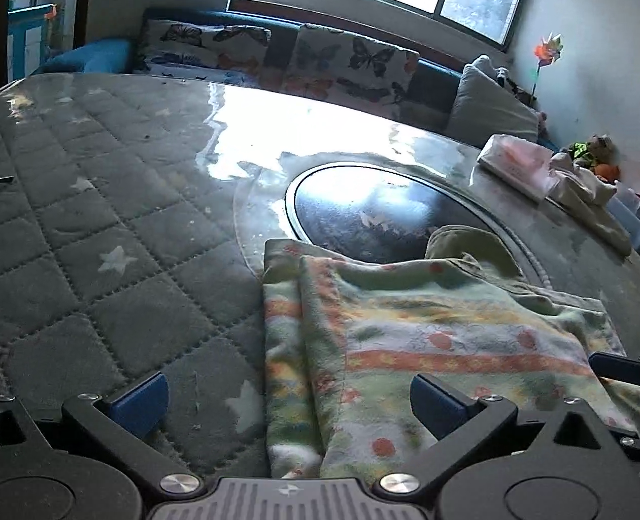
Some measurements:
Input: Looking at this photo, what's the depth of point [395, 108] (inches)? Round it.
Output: 69 inches
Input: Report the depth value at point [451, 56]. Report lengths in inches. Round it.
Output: 91 inches
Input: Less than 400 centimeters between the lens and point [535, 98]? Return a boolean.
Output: true
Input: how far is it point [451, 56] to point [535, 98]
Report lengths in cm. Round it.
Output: 66 centimeters
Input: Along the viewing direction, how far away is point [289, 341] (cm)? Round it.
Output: 18 centimeters
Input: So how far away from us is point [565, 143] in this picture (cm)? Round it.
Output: 190 centimeters
